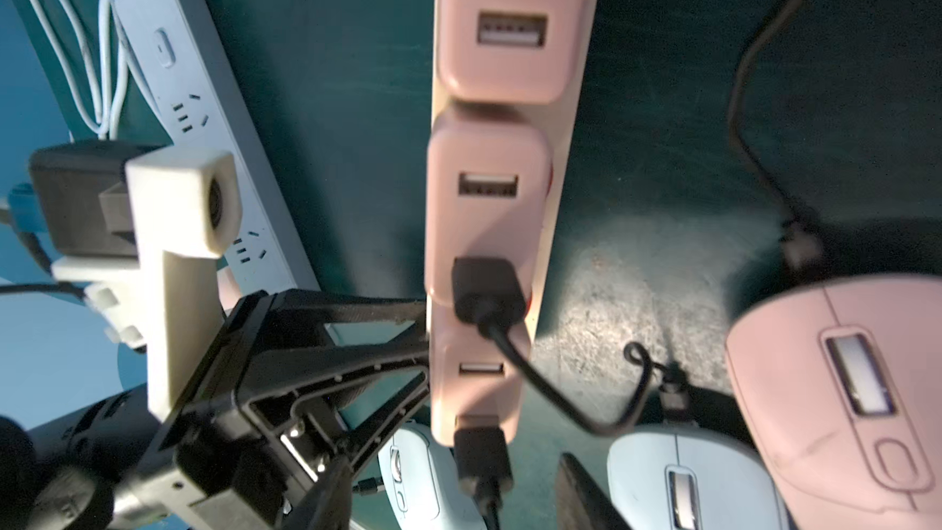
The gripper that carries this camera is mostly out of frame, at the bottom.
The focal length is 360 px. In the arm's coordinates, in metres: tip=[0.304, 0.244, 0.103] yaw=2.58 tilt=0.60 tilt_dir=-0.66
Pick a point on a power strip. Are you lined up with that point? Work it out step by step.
Power strip: pixel (160, 6)
Going straight down, the gripper lands at: (479, 464)
Error right in the image ≈ -0.249 m
Error up in the image ≈ 0.136 m
Image right, in the arm's axes = (cos(yaw), sin(yaw)) = (cos(2.58), sin(2.58)) = (-0.846, 0.533)
Image up, in the arm's axes = (-sin(yaw), cos(yaw)) = (-0.533, -0.846)
Move = error right * image right + error up * image up = -0.249 * (-0.846, 0.533) + 0.136 * (-0.533, -0.846) = (0.138, -0.248) m
Goal = tip + move = (0.304, 0.244) + (0.138, -0.248) = (0.442, -0.004) m
Distance to move = sqrt(0.138^2 + (-0.248)^2) = 0.284 m
Lined up (within 0.02 m)? 0.284 >= 0.02, so no
